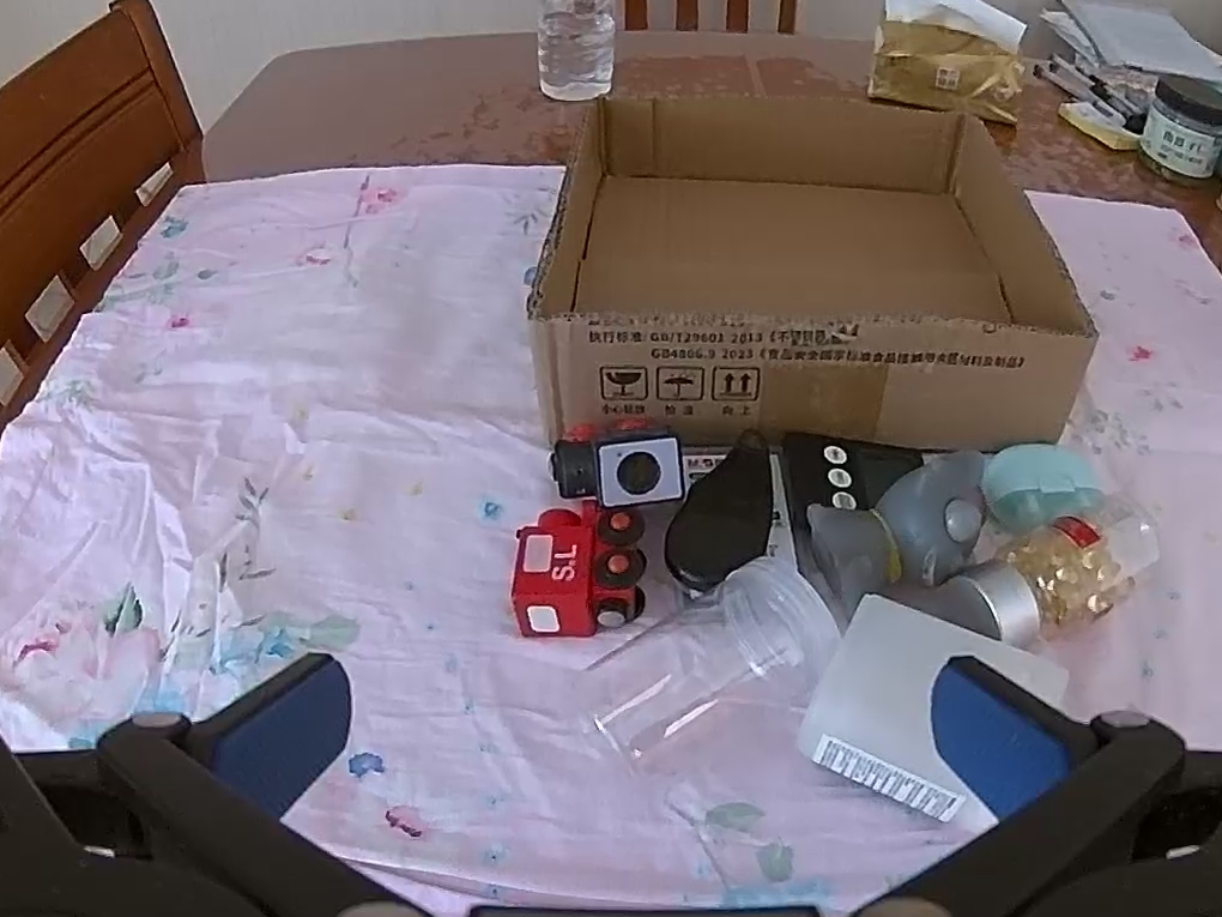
Right or left: which direction should I push the pink floral cloth @ (x=283, y=450) to widen its gap from the photo's centre line?
left

Which side should I shove the pink floral cloth @ (x=283, y=450) from, left or right, so it slides out of the frame across the more distant side edge?
left

